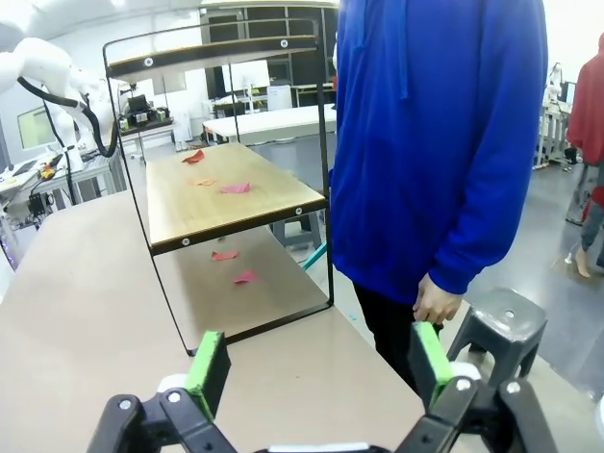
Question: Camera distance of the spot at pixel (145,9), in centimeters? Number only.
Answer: 487.7

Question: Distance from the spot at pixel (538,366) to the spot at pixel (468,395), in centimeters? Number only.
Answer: 149.2

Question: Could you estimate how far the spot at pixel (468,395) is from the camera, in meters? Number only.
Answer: 0.084

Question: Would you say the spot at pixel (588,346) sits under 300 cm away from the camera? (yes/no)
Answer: yes

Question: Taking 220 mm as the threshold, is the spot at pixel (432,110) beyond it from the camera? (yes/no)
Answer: yes

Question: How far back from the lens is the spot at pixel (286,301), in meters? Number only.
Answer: 0.494

